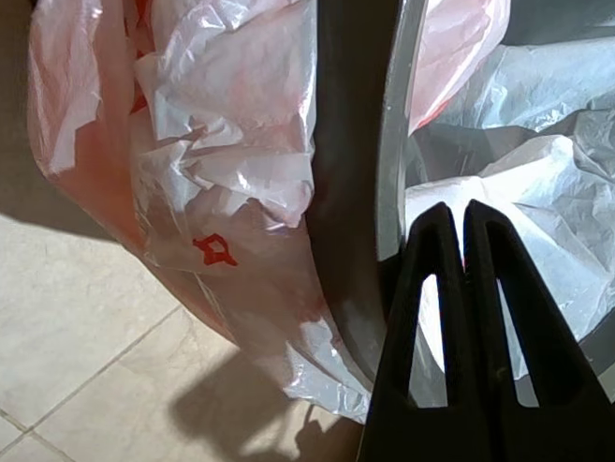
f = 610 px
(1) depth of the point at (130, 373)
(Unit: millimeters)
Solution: That's 453mm.
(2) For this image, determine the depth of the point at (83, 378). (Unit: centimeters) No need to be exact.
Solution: Around 43cm.
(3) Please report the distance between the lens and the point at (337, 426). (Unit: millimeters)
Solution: 610mm.
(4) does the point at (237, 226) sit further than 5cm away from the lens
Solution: Yes.
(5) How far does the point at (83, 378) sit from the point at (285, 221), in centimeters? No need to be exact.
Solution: Somewhere around 36cm.
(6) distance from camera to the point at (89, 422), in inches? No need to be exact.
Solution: 18in.
